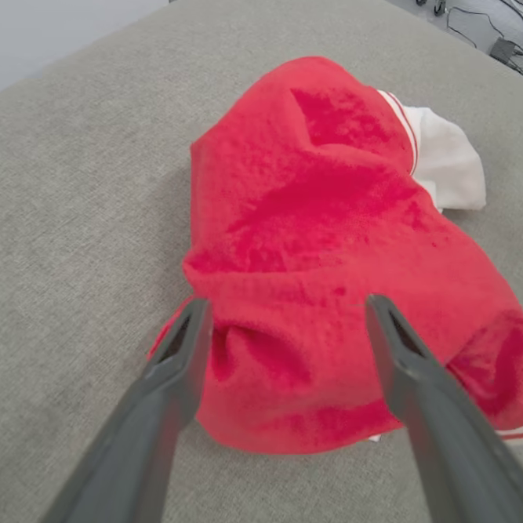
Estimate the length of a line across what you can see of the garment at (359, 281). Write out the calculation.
Actual span ≈ 18.3 cm
Endpoints: (340, 66), (374, 433)
Span in pixels = sqrt((374 - 340)^2 + (433 - 66)^2) = 369 px
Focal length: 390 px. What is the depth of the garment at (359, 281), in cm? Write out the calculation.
Distance from the camera = focal length * actual span / span in pixels = 390 * 18.3 / 369 = 19.3 cm
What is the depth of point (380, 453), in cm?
20.6
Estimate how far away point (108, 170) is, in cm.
25.3
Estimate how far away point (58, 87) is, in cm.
30.1
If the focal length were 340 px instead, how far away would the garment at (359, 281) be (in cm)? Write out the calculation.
Distance from the camera = focal length * actual span / span in pixels = 340 * 18.3 / 369 = 16.9 cm
